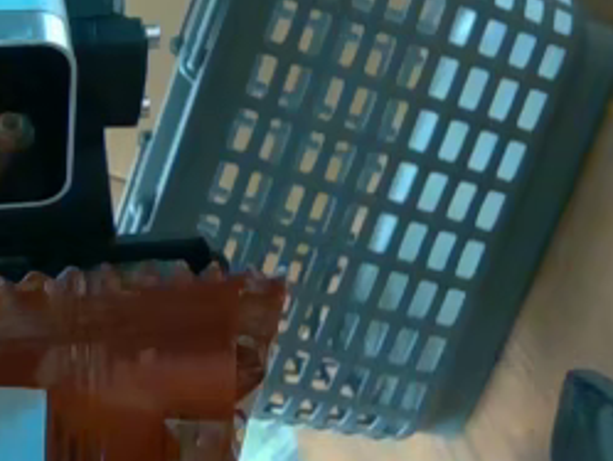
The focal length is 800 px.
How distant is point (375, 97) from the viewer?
516 mm

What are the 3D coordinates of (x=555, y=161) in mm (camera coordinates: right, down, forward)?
(163, -48, 566)

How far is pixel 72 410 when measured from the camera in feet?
0.279

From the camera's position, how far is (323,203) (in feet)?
1.734

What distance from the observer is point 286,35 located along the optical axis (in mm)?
487

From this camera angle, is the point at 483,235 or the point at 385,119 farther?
the point at 483,235

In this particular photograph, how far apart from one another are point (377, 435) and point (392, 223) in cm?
16.6

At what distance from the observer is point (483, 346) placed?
59.6 cm

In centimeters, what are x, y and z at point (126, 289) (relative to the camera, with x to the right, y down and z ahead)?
(-2.0, 0.6, 8.6)

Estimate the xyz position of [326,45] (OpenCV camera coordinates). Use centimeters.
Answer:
(1.1, -11.5, 49.7)

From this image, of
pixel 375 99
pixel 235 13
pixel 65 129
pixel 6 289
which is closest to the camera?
pixel 6 289

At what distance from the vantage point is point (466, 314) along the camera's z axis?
1.915ft

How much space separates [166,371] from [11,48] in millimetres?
69

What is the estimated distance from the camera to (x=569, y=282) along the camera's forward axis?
0.554 metres

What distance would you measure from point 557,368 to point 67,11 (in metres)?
0.463

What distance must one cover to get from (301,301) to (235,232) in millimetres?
68

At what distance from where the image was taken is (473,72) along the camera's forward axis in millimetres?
530

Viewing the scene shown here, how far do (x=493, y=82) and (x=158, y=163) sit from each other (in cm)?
22.2

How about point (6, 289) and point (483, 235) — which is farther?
point (483, 235)

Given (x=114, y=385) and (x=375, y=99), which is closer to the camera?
(x=114, y=385)

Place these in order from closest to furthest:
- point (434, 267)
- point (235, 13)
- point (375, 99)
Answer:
point (235, 13)
point (375, 99)
point (434, 267)

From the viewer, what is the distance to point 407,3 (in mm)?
505

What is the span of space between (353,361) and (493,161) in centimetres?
16.4
